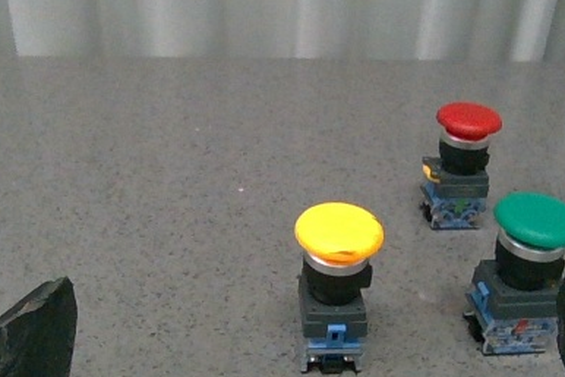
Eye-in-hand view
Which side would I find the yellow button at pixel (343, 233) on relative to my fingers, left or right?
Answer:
My answer: right.
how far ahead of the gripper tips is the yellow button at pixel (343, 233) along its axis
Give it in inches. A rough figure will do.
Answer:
Around 5 in forward.
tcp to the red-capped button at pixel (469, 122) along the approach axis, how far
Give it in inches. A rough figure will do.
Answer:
9 in forward.
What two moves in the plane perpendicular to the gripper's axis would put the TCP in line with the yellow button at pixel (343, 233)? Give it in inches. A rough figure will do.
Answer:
Move 1 in right and 3 in down.
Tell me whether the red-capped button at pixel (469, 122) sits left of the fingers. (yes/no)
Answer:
No.
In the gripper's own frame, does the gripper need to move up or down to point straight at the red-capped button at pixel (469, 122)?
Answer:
It's down.
